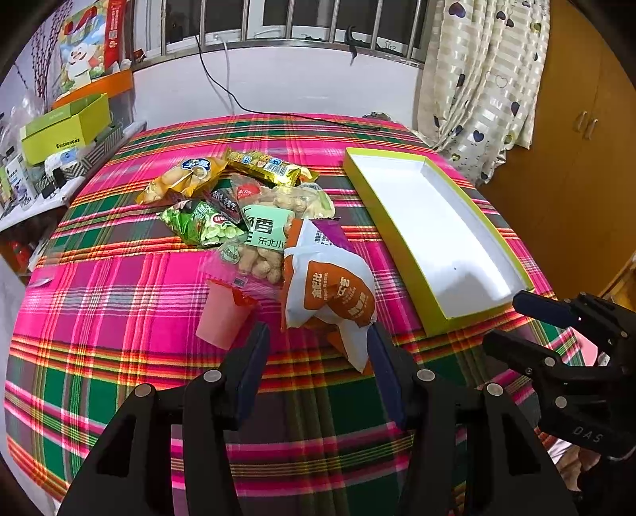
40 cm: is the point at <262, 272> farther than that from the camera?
no
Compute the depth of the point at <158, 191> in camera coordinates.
roughly 22.2 cm
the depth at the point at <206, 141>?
roughly 39.8 cm
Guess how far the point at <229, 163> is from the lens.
roughly 30.7 cm
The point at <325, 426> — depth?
roughly 13.8 cm
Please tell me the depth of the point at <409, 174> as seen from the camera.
roughly 36.4 cm
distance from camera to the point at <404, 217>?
roughly 28.3 cm
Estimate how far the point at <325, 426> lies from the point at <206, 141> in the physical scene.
roughly 48.8 cm
